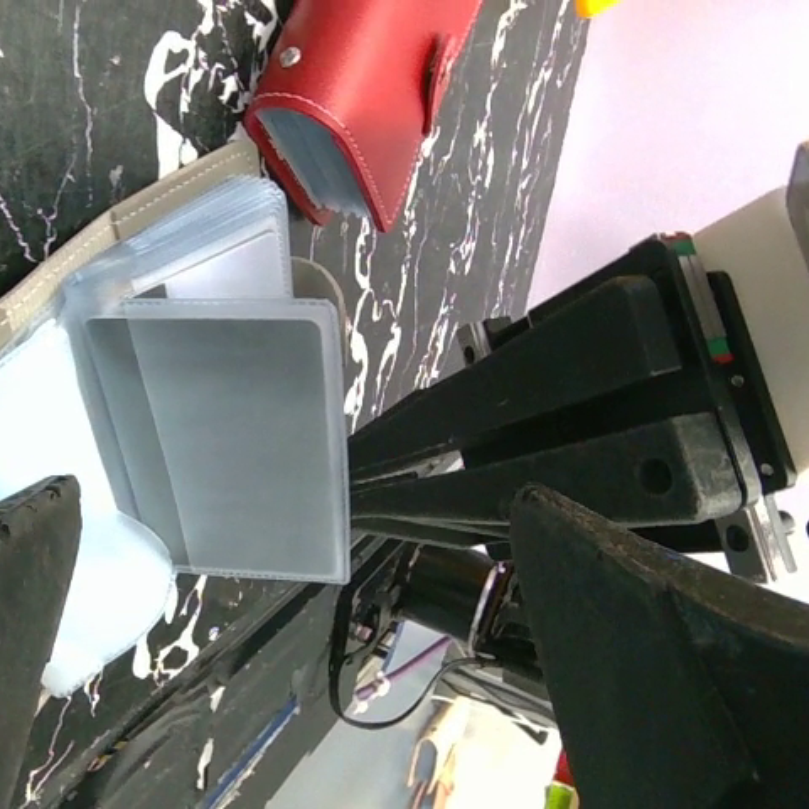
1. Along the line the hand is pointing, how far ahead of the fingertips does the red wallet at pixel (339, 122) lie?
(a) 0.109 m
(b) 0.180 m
a
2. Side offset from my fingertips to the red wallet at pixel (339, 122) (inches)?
0.5 in to the right
